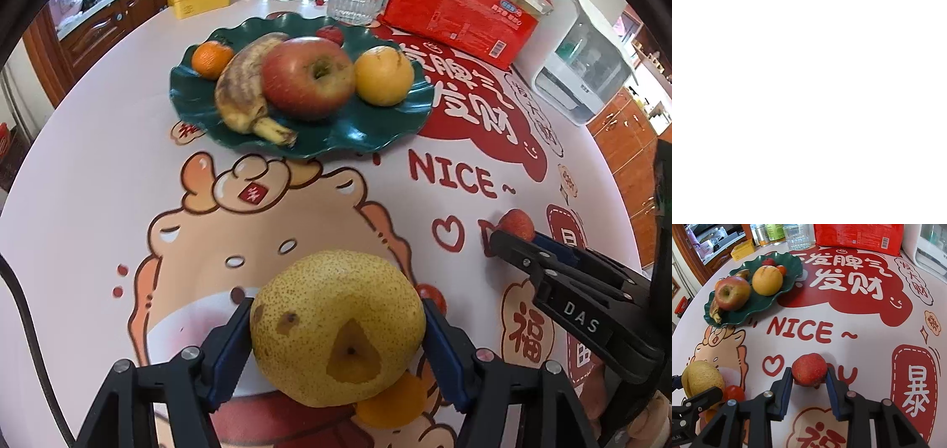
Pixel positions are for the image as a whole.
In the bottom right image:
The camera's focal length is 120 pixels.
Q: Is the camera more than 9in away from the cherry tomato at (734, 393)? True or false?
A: False.
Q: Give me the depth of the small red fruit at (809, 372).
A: 10.4cm, roughly.
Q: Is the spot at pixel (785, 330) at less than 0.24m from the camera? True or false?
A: True.
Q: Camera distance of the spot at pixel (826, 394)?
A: That's 12.3cm.
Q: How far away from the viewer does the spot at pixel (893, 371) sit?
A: The spot at pixel (893, 371) sits about 12.2cm away.
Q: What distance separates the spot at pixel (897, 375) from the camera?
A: Its depth is about 11.9cm.
